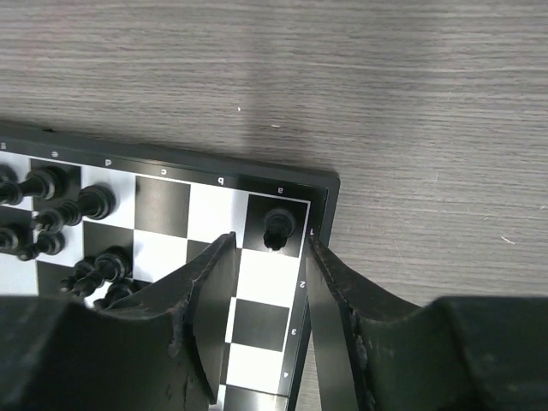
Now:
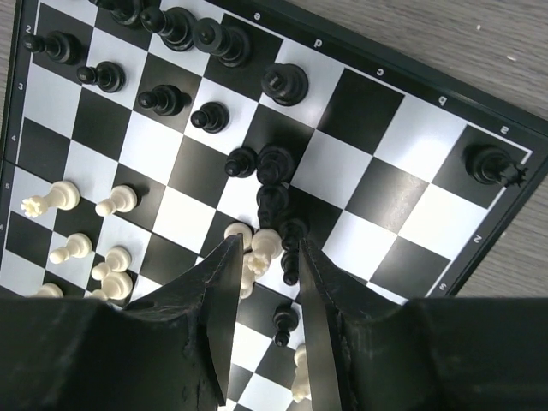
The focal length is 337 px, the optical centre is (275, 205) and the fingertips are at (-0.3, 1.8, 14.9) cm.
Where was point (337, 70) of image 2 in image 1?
[131, 179]
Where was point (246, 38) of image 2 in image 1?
[53, 174]
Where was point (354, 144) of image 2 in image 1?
[168, 233]
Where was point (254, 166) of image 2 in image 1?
[91, 274]
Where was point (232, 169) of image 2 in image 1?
[65, 286]
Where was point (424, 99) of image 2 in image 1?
[206, 183]
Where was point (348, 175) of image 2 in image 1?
[175, 260]
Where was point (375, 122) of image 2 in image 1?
[177, 211]
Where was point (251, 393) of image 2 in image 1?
out of view
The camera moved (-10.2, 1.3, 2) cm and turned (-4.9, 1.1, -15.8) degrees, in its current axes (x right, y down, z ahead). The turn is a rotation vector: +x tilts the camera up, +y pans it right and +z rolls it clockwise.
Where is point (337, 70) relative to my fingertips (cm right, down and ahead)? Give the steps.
Match in image 1: (131, 179)
Lens distortion: small
Corrected for the turn = (131, 179) rotated by (4.9, -1.1, 15.8) degrees = (138, 110)
Parallax in x = 138 − 337 = -199 px
Pixels from centre = 138 − 275 = -137 px
Depth = (focal length × move right − pixels from centre × move ahead) ÷ parallax = (337 × (-10.2) − (-137) × 2) ÷ (-199) = (-3437.4 − (-274)) ÷ (-199) = -3163.4 ÷ (-199) = 15.9 cm
Right of the camera = (x − centre x) × depth ÷ focal length = (337 − 275) × 15.9 ÷ 337 = 2.9 cm
Down from the camera = (y − centre y) × depth ÷ focal length = (70 − 205) × 15.9 ÷ 337 = -6.4 cm
Offset = (right, down, depth) − fingertips = (2.9, -6.4, 15.9) − (-0.3, 1.8, 14.9) = (3.2, -8.2, 1.0) cm
Is that point where the fingertips would close? no
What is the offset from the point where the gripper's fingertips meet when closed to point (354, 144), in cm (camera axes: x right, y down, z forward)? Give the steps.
Match in image 1: (168, 233)
Lens distortion: small
Corrected for the turn = (168, 233) rotated by (4.9, -1.1, 15.8) degrees = (161, 173)
Parallax in x = 161 − 354 = -193 px
Pixels from centre = 161 − 275 = -114 px
Depth = (focal length × move right − pixels from centre × move ahead) ÷ parallax = (337 × (-10.2) − (-114) × 2) ÷ (-193) = (-3437.4 − (-228)) ÷ (-193) = -3209.4 ÷ (-193) = 16.6 cm
Right of the camera = (x − centre x) × depth ÷ focal length = (354 − 275) × 16.6 ÷ 337 = 3.9 cm
Down from the camera = (y − centre y) × depth ÷ focal length = (144 − 205) × 16.6 ÷ 337 = -3.0 cm
Offset = (right, down, depth) − fingertips = (3.9, -3.0, 16.6) − (-0.3, 1.8, 14.9) = (4.2, -4.8, 1.7) cm
Is that point where the fingertips would close? no
